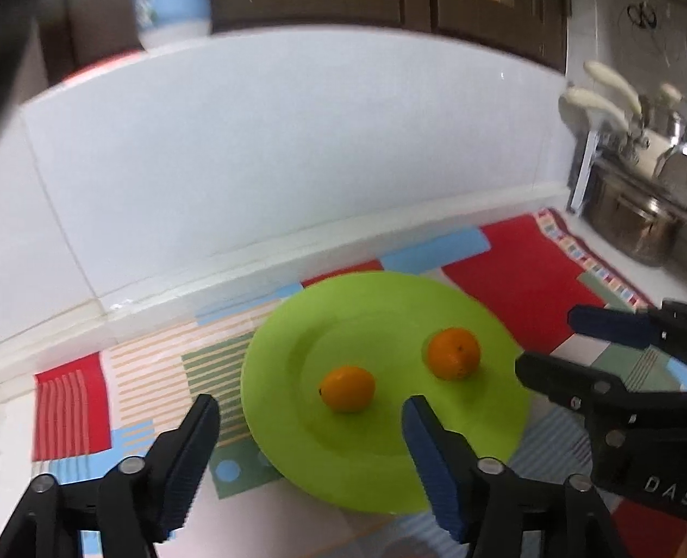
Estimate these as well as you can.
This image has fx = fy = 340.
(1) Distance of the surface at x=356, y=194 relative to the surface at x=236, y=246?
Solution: 12.5 centimetres
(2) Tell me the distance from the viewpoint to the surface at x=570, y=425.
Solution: 20.5 centimetres
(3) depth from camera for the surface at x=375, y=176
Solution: 31.7 centimetres
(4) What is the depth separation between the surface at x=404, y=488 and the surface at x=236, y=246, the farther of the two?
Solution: 12.0 centimetres
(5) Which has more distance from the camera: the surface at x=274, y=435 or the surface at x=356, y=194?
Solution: the surface at x=356, y=194
